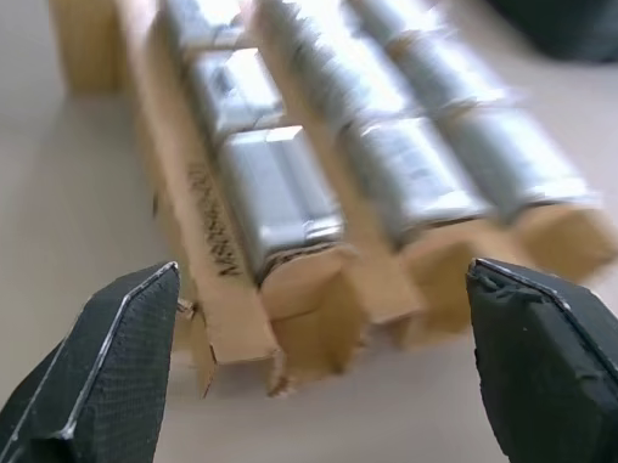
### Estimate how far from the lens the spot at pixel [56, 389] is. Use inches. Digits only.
2.3

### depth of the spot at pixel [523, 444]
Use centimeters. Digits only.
7.7

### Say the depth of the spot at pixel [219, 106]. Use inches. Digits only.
6.0

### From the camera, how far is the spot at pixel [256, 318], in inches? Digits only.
4.7

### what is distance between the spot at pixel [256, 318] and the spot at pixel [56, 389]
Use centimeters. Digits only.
6.4

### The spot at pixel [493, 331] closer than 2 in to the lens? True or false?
false

